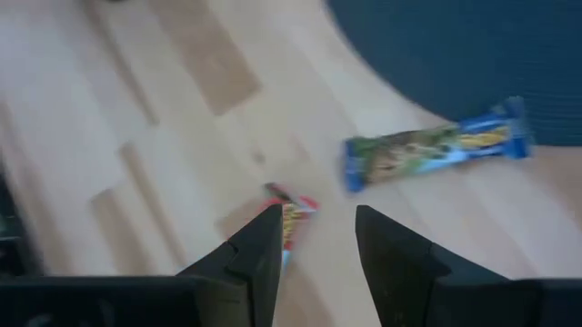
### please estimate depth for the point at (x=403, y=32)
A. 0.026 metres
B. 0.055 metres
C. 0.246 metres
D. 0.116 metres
C.

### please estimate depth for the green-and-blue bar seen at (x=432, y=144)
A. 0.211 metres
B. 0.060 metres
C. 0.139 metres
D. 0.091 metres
A.

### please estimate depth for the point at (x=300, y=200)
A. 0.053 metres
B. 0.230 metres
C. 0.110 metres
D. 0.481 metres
B.

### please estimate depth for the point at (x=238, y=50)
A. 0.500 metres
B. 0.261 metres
B.

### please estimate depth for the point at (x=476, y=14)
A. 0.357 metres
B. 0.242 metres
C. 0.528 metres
B.

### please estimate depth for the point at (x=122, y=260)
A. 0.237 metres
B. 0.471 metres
A.

